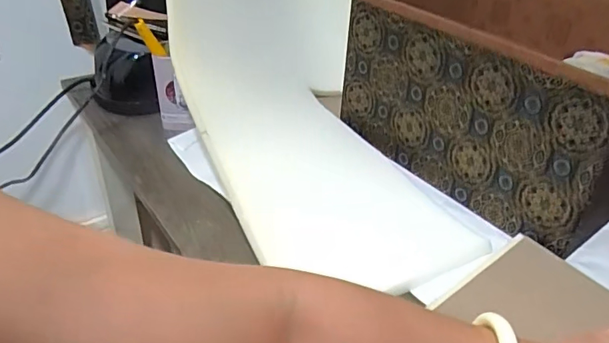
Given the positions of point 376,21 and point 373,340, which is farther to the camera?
point 376,21

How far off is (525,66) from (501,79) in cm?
3.1

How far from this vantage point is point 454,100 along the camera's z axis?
579 mm

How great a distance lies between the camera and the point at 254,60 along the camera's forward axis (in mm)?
1473

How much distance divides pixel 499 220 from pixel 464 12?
328mm

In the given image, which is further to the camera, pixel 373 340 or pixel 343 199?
pixel 343 199

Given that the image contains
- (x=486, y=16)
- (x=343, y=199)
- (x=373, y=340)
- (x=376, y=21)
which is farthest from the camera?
(x=343, y=199)

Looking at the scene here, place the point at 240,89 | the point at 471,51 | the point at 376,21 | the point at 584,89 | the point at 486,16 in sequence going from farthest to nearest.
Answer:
the point at 240,89, the point at 486,16, the point at 376,21, the point at 471,51, the point at 584,89

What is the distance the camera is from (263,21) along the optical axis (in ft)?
4.408

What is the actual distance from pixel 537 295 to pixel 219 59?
1.118m

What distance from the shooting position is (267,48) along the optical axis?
1.435 m

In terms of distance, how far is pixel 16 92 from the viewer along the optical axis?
79.5 centimetres

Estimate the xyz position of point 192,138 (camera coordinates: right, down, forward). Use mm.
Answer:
(-157, -46, 685)

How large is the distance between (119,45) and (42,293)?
23.67 inches

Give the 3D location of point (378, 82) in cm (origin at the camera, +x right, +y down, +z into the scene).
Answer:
(9.9, -12.0, 66.1)

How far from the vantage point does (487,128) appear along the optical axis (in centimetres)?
55.9

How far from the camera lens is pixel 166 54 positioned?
662 mm

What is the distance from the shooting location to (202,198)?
0.613 m

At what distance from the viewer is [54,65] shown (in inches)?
31.89

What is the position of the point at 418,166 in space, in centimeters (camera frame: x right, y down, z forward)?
(15.3, -0.7, 66.1)

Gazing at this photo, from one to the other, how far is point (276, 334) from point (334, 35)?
106.2cm

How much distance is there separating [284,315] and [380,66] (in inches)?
16.95

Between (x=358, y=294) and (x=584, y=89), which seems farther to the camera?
(x=584, y=89)
